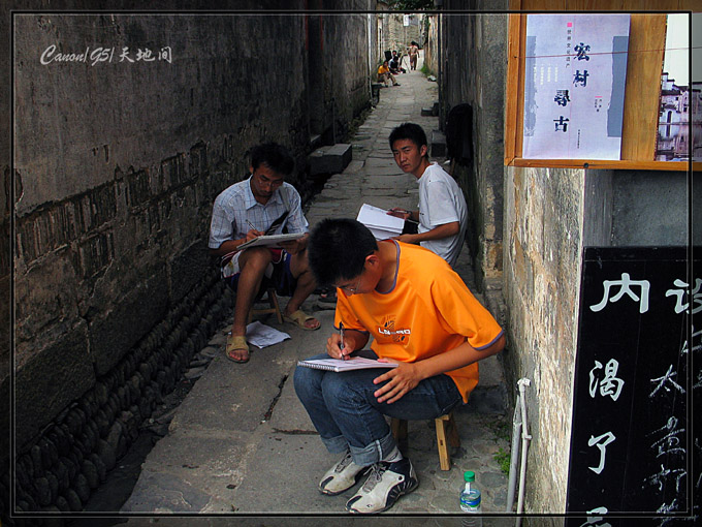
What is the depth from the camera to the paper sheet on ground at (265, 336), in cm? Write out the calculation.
Edge pixels: (249, 323), (288, 339)
Actual span across the line of sight ≈ 27.2 cm
Apparent span = √((288 - 249)² + (339 - 323)²) = 42 px
Focal length ≈ 710 px
Depth = focal length × actual span / apparent span = 710 × 27.2 / 42 = 459.8 cm
